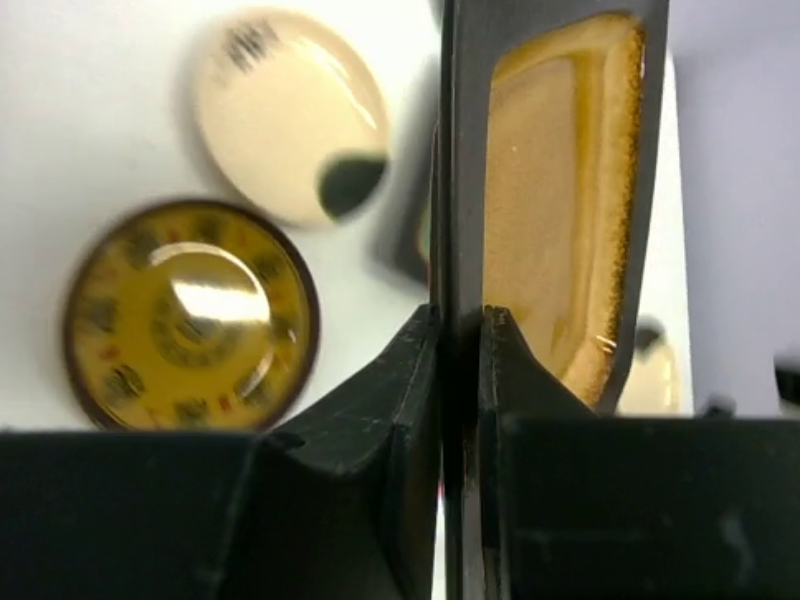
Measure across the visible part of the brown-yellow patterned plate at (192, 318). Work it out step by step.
Physical size ≈ 14.4 cm
Opposite edges: (65, 314), (318, 314)
Size in the image = 318 - 65 = 253 px
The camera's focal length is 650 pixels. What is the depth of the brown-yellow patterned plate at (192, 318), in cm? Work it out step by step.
Depth = focal length × physical size / size in the image = 650 × 14.4 / 253 = 37.0 cm
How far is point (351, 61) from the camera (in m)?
0.484
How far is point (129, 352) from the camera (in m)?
0.344
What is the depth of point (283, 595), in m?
0.043
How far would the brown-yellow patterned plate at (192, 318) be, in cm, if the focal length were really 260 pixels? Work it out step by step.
Depth = focal length × physical size / size in the image = 260 × 14.4 / 253 = 14.8 cm
